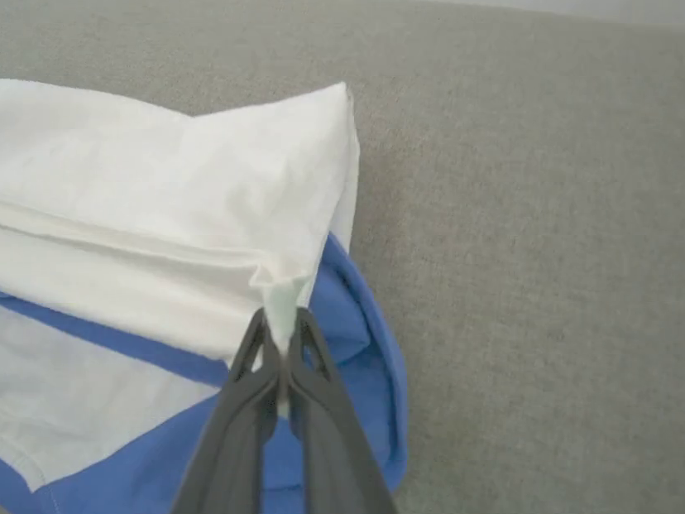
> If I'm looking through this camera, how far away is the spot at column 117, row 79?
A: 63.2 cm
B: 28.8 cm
B
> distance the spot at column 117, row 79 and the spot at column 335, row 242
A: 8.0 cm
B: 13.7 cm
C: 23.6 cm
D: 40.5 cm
C
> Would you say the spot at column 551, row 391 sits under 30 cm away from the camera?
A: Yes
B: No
A
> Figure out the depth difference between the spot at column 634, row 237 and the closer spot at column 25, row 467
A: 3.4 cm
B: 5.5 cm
B
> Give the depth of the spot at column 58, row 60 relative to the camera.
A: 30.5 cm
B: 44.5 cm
A
